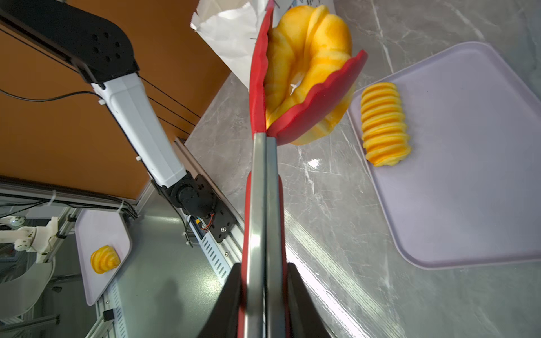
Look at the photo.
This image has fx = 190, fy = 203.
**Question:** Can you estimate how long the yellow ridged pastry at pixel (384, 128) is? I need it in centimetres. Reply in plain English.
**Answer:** Somewhere around 14.2 cm.

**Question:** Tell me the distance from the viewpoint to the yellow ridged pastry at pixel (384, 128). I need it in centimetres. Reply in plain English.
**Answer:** It's roughly 31.2 cm from the lens.

